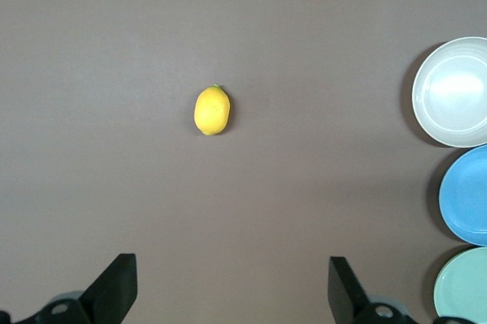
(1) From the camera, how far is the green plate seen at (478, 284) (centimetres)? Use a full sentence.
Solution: The green plate seen at (478, 284) is at a depth of 64.8 cm.
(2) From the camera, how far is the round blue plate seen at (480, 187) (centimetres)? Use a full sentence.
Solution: The round blue plate seen at (480, 187) is at a depth of 62.3 cm.
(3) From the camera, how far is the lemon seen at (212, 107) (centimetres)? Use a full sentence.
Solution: The lemon seen at (212, 107) is at a depth of 57.3 cm.
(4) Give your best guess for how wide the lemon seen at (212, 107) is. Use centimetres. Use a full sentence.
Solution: The lemon seen at (212, 107) is approximately 5.8 cm in width.
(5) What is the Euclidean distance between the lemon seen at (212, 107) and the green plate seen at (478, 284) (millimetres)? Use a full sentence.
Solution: distance from the lemon seen at (212, 107) to the green plate seen at (478, 284) is roughly 631 mm
